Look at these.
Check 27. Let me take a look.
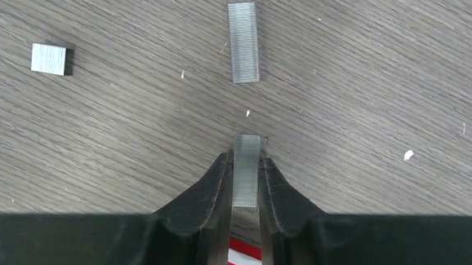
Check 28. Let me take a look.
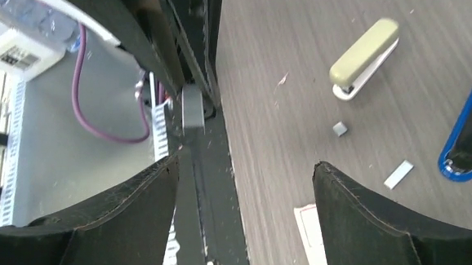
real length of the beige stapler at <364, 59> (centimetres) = 11.0
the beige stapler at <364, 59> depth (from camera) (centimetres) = 36.3
